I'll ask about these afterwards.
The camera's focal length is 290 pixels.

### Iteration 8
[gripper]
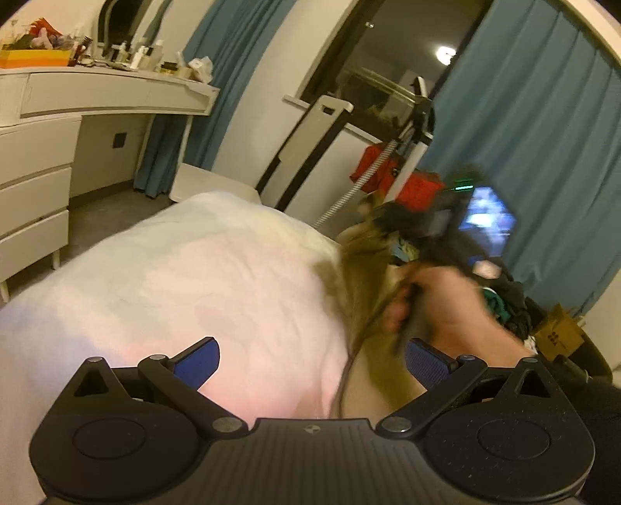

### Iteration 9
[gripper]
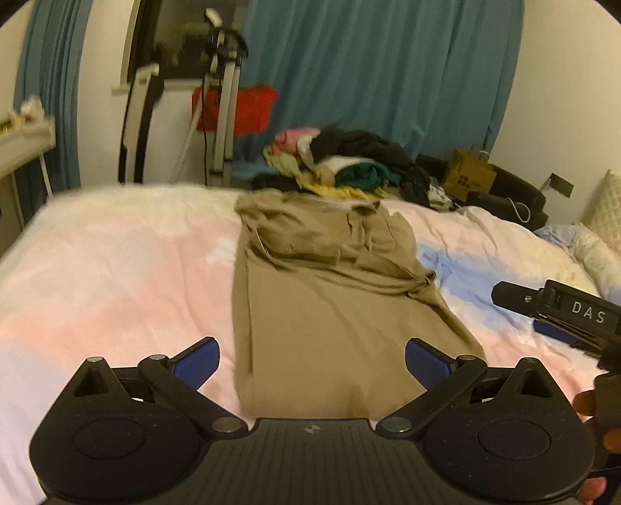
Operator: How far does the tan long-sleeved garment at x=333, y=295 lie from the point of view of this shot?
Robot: It's about 33.2 cm away.
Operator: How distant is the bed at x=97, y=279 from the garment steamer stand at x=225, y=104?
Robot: I get 78.5 cm.
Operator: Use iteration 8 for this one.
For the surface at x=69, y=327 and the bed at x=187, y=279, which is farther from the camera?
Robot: The bed at x=187, y=279 is the more distant one.
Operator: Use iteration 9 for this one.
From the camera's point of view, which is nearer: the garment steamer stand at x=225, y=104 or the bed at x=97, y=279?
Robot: The nearer one is the bed.
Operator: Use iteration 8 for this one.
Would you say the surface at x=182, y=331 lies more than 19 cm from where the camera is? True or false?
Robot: true
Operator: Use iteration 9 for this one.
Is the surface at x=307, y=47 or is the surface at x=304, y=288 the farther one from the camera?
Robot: The surface at x=307, y=47 is the more distant one.
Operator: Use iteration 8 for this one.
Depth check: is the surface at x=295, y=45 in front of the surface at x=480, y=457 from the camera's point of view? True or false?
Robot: false
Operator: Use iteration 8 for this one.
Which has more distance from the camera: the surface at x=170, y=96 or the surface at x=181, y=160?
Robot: The surface at x=181, y=160 is further.
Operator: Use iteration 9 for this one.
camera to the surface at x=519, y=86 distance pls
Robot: The camera is 126.4 cm from the surface at x=519, y=86.
